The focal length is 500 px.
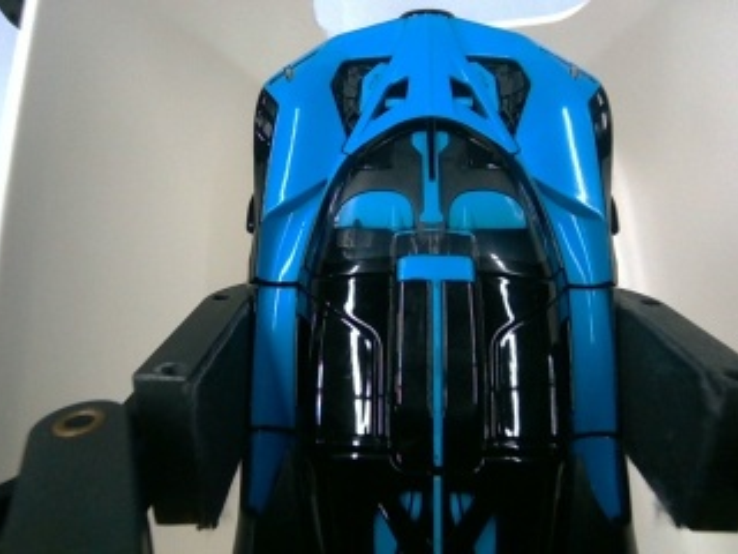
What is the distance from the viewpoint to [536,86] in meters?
0.083

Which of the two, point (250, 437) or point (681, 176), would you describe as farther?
point (681, 176)

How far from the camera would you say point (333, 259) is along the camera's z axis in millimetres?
76

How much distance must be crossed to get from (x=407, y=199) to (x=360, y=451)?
38 mm

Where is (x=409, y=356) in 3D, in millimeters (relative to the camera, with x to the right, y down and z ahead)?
(5, 11, 68)

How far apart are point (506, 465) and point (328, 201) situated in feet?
0.151

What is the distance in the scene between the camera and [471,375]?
0.067m

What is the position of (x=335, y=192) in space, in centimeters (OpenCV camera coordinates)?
(-0.5, -1.3, 7.9)

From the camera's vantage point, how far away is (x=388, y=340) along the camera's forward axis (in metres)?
0.070

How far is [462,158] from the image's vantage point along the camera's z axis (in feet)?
0.261

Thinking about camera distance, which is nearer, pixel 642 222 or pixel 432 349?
pixel 432 349

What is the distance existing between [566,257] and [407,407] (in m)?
0.033

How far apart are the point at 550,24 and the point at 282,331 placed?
0.251m

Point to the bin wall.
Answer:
(109, 174)

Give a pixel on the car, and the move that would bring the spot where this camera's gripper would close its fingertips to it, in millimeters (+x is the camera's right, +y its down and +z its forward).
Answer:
(432,220), offset (-1, -15, -36)

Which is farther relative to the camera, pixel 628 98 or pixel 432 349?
pixel 628 98

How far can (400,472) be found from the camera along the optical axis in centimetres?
6.6

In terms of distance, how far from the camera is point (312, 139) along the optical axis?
0.082 m

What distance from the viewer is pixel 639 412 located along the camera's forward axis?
7.1cm
